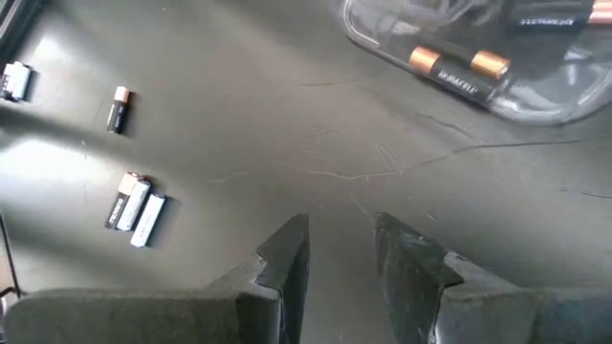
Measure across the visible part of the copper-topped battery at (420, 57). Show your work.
Real size ≈ 1.3 cm
Opposite edges: (411, 53), (433, 64)
Size in pixels = √((433 − 411)² + (64 − 53)²) = 25 px
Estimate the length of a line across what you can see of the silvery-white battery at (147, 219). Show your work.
Real size ≈ 4.3 cm
Opposite edges: (137, 246), (158, 195)
Size in pixels = √((158 − 137)² + (246 − 195)²) = 55 px
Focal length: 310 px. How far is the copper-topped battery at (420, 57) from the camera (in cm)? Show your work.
Depth = focal length × real size / size in pixels = 310 × 1.3 / 25 = 16.1 cm
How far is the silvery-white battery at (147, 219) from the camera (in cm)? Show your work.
Depth = focal length × real size / size in pixels = 310 × 4.3 / 55 = 24.2 cm
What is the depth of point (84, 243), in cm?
28.4
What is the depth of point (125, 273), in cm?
25.0
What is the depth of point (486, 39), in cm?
15.4
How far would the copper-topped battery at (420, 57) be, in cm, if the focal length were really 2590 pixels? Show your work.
Depth = focal length × real size / size in pixels = 2590 × 1.3 / 25 = 134.7 cm
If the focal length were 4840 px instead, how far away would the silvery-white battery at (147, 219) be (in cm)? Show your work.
Depth = focal length × real size / size in pixels = 4840 × 4.3 / 55 = 378.4 cm
